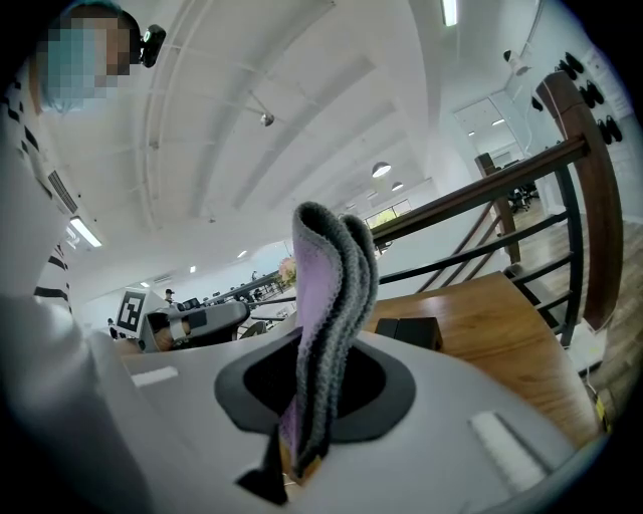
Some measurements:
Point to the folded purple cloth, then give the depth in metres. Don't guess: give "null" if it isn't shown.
<326, 302>, 0.08m

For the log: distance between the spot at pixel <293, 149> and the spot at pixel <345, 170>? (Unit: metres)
That's roughly 2.06m.

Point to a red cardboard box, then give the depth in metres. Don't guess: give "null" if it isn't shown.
null

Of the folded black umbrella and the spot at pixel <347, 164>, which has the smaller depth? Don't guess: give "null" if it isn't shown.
null

